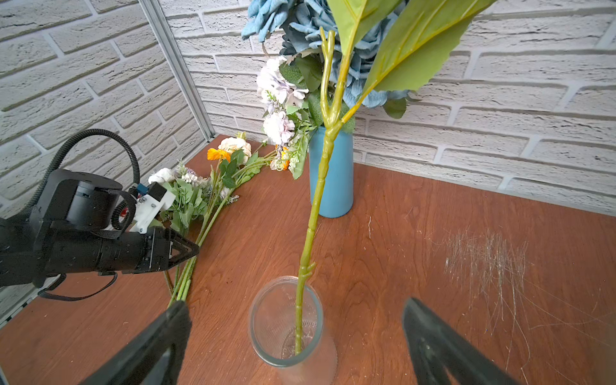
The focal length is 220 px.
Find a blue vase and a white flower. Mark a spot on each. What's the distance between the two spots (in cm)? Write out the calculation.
Blue vase: at (337, 202), depth ~ 45.4 cm
White flower: at (232, 145), depth ~ 62.8 cm
Difference in the image plane ~ 30.6 cm
Depth difference = 62.8 - 45.4 = 17.4 cm
Total distance = sqrt(difference in the image plane**2 + depth difference**2) = sqrt(30.6**2 + 17.4**2) = 35.2 cm
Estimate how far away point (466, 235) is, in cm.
41.8
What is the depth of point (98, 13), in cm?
52.3
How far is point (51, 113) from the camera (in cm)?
49.0
